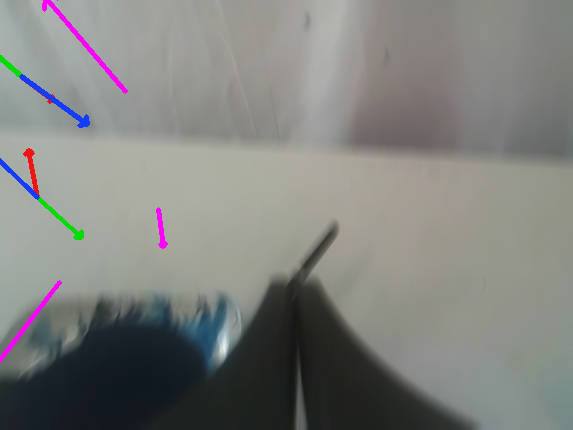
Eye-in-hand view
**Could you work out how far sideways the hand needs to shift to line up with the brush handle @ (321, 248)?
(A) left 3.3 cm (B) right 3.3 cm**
(B)

